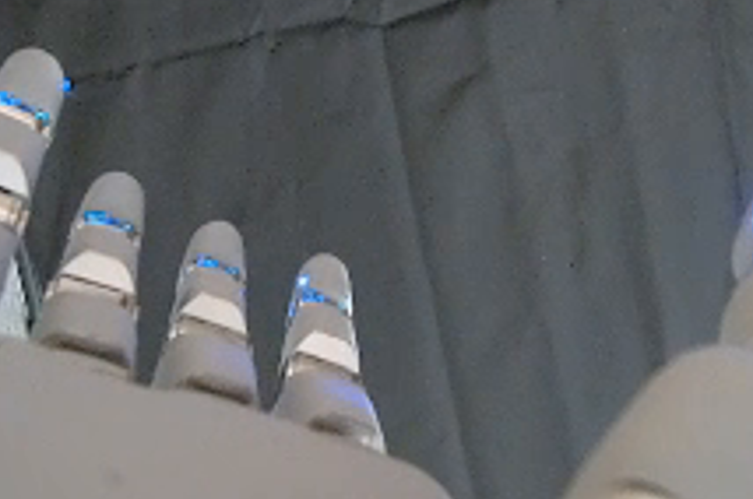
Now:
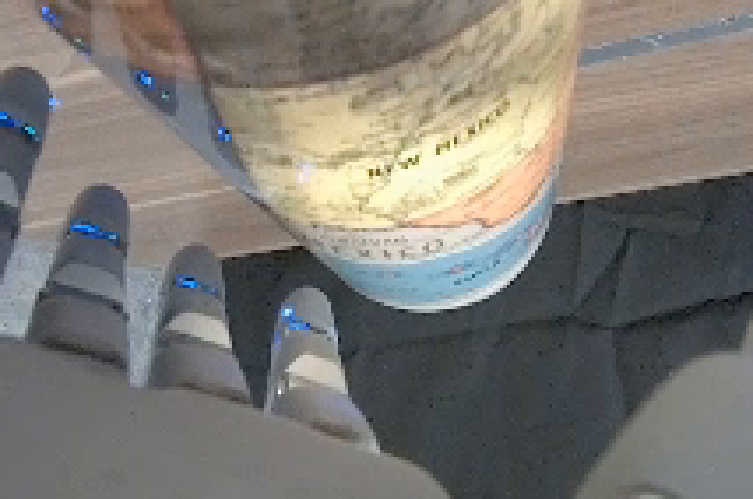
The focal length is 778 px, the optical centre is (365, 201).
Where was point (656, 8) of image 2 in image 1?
out of view
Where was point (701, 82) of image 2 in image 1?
out of view
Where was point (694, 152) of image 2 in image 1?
out of view
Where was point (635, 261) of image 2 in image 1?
out of view
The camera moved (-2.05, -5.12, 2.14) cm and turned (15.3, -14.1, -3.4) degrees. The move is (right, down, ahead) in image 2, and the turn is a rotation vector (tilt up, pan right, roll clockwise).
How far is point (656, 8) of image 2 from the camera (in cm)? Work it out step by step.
Same point in image 1: out of view, so can't triangulate
Estimated depth ≈ 31.2 cm
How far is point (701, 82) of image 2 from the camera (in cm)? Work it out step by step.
Same point in image 1: out of view, so can't triangulate
Estimated depth ≈ 38.7 cm
